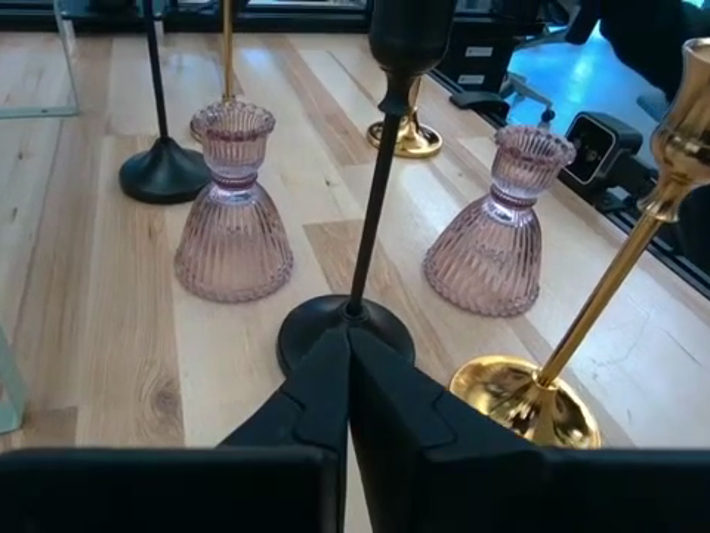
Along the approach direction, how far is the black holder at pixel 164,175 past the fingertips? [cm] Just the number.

24.3

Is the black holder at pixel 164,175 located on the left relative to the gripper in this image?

yes

